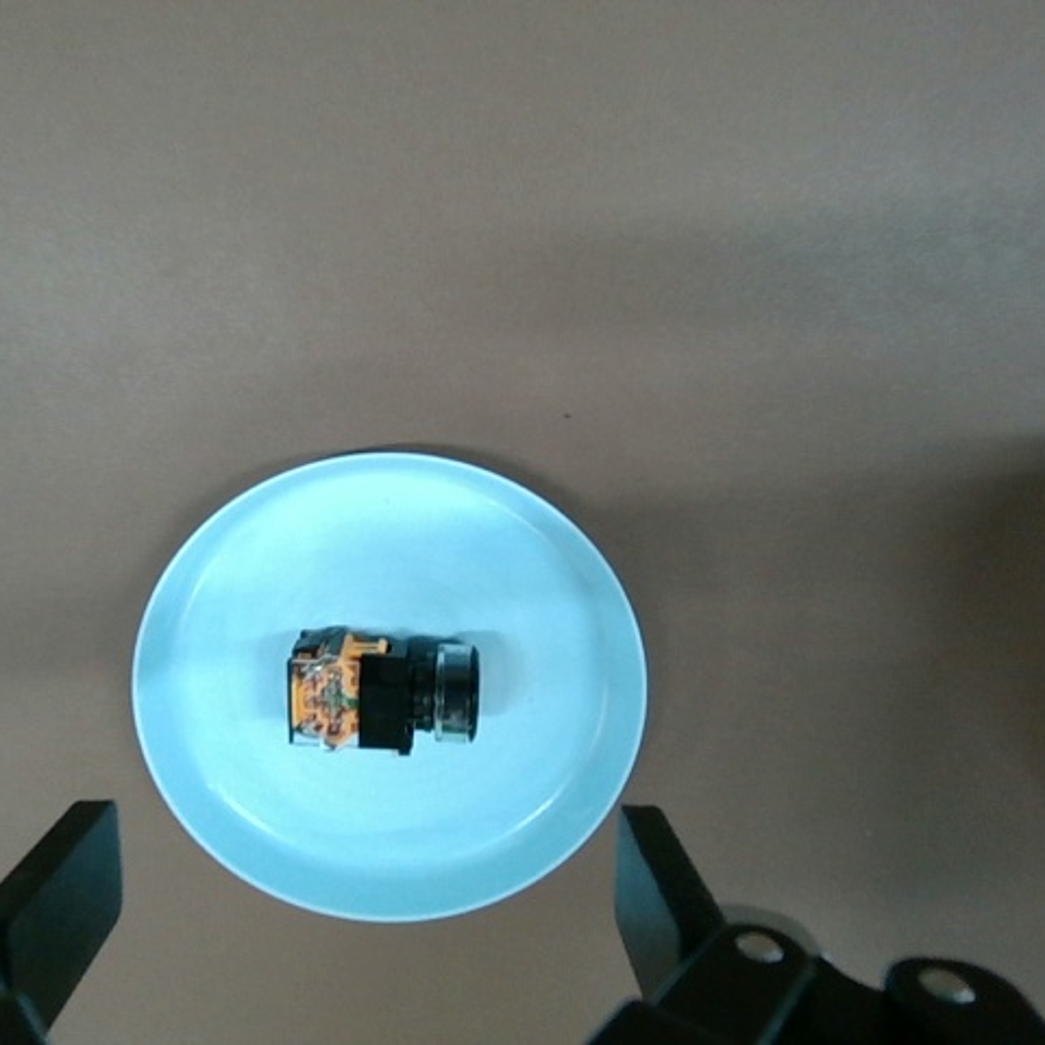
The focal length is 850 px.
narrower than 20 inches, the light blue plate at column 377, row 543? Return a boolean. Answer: true
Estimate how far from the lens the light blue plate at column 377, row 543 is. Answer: roughly 12.1 inches
